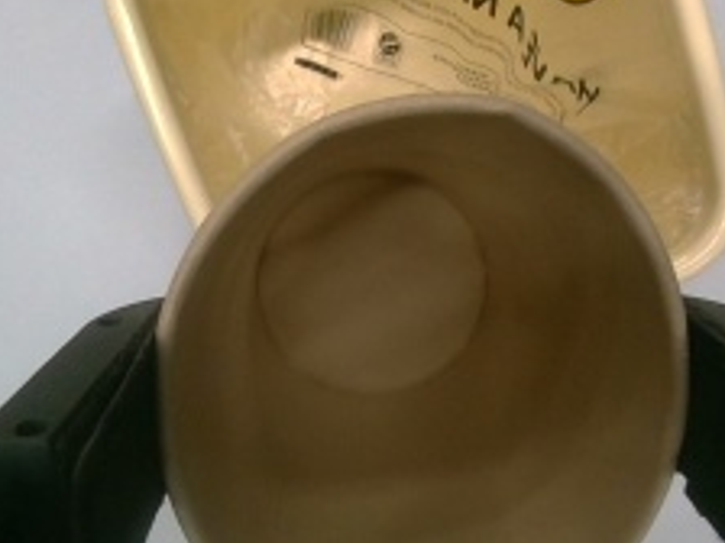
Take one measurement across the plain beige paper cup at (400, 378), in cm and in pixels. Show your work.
Physical span ≈ 6.4 cm
Opposite edges: (163, 378), (684, 378)
Span in the image = 684 - 163 = 521 px
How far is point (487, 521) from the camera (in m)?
0.10
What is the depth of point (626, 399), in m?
0.10
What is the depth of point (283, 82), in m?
0.33
